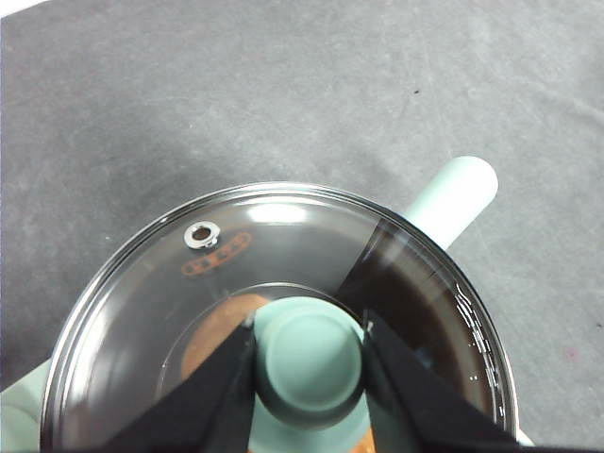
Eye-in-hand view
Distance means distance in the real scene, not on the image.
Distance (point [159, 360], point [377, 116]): 30.5 centimeters
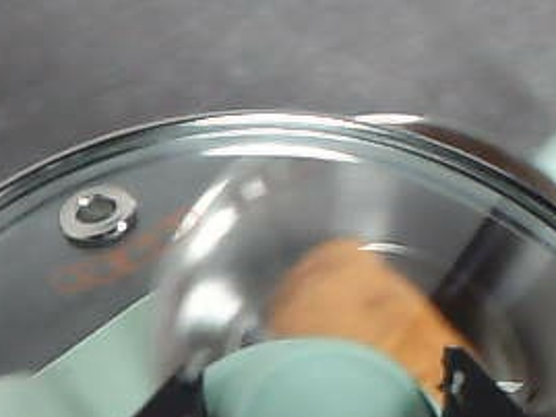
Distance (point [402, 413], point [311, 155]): 7.6 centimeters
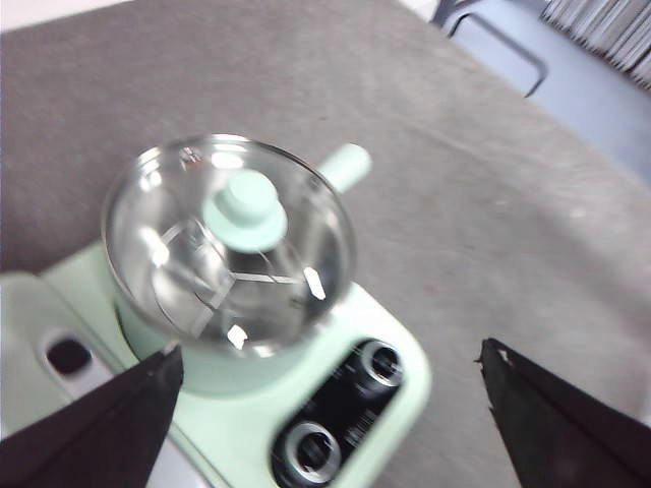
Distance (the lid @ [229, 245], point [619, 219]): 62.8 centimeters
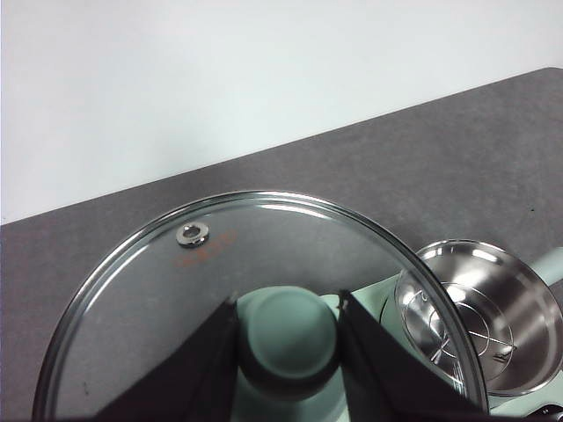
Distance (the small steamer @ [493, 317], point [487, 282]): 3.6 centimeters
